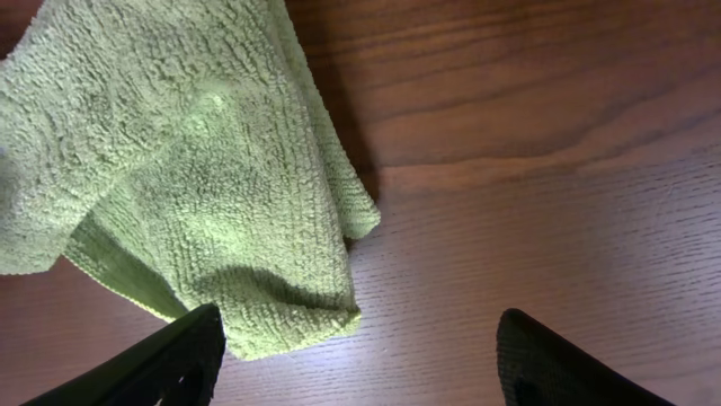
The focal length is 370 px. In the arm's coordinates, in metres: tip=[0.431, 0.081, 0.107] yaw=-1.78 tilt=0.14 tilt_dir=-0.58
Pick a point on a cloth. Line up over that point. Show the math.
Cloth: at (178, 179)
Where the gripper would land: (348, 216)
Offset right in the picture ≈ -0.075 m
Offset up in the picture ≈ 0.022 m
Picture right, in the arm's axes = (cos(yaw), sin(yaw)) = (cos(-1.78), sin(-1.78)) = (-0.208, -0.978)
Picture up, in the arm's axes = (-sin(yaw), cos(yaw)) = (0.978, -0.208)
Move = offset right × picture right + offset up × picture up = -0.075 × (-0.208, -0.978) + 0.022 × (0.978, -0.208) = (0.037, 0.069) m
Target = tip + move = (0.431, 0.081) + (0.037, 0.069) = (0.468, 0.150) m
Distance to move = √(0.037² + 0.069²) = 0.078 m
Lined up before the move (within 0.02 m)? 0.078 ≥ 0.02, so no
